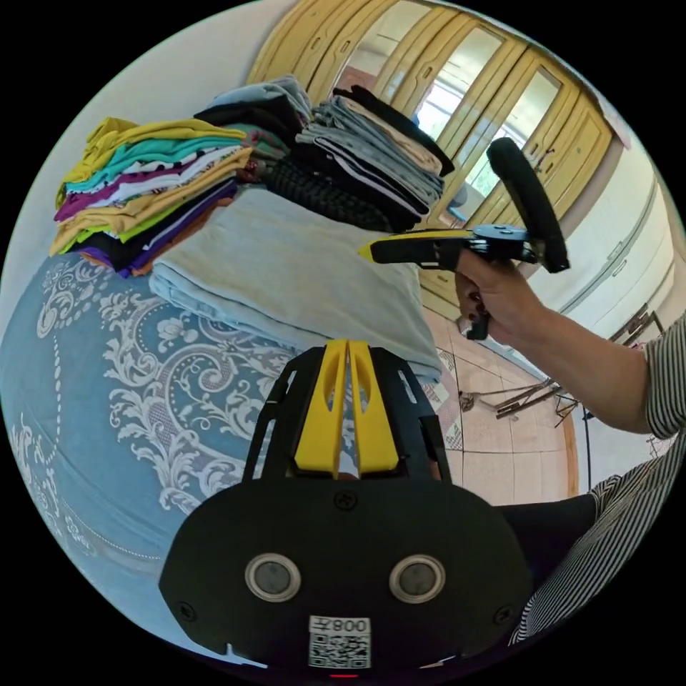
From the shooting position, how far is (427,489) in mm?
49

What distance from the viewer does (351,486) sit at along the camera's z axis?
5.1 centimetres

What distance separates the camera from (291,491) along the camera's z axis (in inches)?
1.93

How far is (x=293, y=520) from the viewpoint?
0.042 meters

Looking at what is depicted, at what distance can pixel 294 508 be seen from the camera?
1.77 inches

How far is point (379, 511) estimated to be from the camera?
4.5 cm

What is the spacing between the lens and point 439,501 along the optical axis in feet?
0.147
